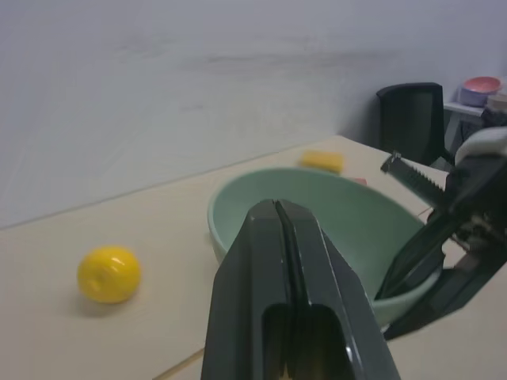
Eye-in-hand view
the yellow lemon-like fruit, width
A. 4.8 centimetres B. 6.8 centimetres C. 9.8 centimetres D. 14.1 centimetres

B

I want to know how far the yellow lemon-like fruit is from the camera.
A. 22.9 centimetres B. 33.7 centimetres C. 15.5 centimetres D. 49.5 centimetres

B

